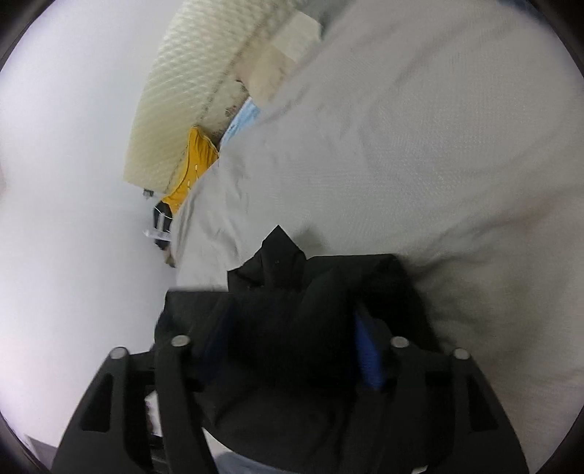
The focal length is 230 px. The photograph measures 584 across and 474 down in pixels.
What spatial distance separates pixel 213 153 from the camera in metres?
1.006

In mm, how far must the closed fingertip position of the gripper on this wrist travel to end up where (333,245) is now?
227

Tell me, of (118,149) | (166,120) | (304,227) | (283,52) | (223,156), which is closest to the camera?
(304,227)

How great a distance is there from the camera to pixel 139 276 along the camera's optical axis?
4.814 feet

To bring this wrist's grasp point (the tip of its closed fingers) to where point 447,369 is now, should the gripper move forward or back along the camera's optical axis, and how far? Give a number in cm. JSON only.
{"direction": "back", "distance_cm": 7.6}

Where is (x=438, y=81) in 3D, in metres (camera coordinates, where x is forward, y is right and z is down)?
(0.209, 0.218, -0.234)

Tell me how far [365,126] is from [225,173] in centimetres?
52.6

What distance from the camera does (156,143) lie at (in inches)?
40.66

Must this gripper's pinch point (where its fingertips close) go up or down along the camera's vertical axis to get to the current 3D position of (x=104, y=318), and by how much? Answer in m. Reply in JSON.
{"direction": "down", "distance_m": 0.520}

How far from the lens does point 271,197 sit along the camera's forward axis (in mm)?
511

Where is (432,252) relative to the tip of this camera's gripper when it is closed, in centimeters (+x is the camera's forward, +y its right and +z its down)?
(8.8, 16.1, -2.3)

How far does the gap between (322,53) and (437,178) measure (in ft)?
1.500

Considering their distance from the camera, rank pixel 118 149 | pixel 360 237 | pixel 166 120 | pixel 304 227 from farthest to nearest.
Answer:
pixel 118 149 > pixel 166 120 > pixel 304 227 > pixel 360 237

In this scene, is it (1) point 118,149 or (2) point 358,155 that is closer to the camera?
(2) point 358,155

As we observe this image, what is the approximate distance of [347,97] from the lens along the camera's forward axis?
1.143 ft

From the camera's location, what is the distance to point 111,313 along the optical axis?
1183 mm

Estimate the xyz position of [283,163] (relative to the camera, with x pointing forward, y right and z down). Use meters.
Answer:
(0.494, -0.014, -0.177)

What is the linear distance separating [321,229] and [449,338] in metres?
0.258

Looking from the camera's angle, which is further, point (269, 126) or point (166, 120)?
point (166, 120)

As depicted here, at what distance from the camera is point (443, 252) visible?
0.675ft

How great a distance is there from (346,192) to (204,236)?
663 mm

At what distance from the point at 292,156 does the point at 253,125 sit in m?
0.275

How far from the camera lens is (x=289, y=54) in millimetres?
532

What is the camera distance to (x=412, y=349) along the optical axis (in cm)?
6.6

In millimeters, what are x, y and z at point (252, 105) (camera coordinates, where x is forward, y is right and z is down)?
(776, -149, -545)

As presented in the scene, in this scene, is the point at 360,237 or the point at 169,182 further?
the point at 169,182

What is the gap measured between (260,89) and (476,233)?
30.00 inches
